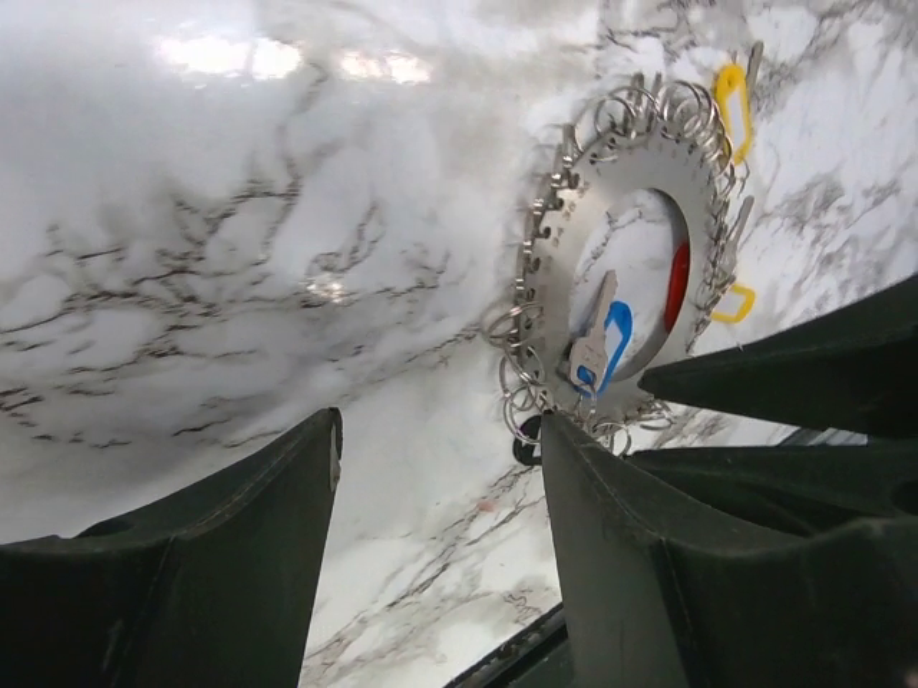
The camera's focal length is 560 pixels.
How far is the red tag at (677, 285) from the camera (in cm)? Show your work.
Actual size: about 4.6 cm
Endpoints: (669, 333), (685, 241)
Size in the image = sqrt((685 - 669)^2 + (333 - 241)^2) = 93 px
Distance from the camera = focal length * actual size / size in the image = 560 * 4.6 / 93 = 27.7 cm
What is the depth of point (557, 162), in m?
0.201
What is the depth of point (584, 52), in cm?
19.4
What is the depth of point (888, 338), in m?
0.146
